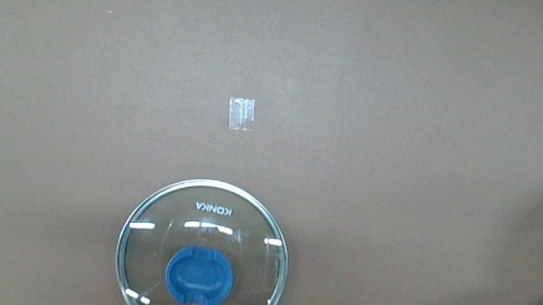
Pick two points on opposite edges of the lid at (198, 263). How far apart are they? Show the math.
Physical span ≈ 17.0 cm
Endpoints: (117, 263), (287, 263)
Apparent span = 287 - 117 = 170 px
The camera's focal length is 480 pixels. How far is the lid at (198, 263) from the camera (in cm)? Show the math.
Distance = focal length * physical span / apparent span = 480 * 17.0 / 170 = 48.0 cm
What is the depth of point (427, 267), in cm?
48.5
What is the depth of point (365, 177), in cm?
47.4
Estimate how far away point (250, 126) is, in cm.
47.0
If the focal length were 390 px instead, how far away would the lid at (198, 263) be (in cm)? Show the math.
Distance = focal length * physical span / apparent span = 390 * 17.0 / 170 = 39.0 cm
